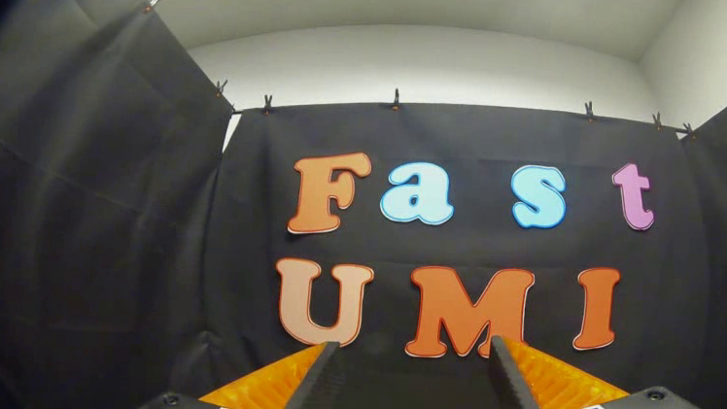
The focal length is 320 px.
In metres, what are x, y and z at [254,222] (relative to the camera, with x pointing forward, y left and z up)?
(1.002, 0.371, -0.070)

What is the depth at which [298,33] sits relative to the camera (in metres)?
2.258

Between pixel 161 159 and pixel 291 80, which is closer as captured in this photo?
pixel 161 159

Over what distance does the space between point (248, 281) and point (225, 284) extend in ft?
0.260

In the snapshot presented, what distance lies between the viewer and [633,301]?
2.094 feet

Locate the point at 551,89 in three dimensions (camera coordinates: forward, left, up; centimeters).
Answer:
(183.1, -135.0, 97.2)

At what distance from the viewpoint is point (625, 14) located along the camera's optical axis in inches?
51.60

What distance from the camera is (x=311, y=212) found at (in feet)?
3.221

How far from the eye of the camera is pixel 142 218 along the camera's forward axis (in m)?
0.685

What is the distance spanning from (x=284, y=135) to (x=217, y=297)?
71.7 cm

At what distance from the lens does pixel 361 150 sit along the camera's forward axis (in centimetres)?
106.0

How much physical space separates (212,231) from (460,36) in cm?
230.2

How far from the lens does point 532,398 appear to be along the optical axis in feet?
0.246

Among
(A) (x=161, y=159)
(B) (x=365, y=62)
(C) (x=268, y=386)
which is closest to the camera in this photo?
(C) (x=268, y=386)

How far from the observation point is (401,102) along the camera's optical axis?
115.0 cm

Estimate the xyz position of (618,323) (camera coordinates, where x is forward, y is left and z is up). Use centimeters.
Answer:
(62.5, -74.1, -41.8)

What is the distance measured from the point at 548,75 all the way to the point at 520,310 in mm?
2094

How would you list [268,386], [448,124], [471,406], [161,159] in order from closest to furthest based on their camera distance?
[268,386] → [471,406] → [161,159] → [448,124]

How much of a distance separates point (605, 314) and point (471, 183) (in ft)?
2.088

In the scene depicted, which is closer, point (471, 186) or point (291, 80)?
point (471, 186)

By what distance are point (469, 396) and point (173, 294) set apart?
2.894 feet

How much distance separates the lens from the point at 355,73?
2083mm

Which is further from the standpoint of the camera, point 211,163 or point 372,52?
point 372,52
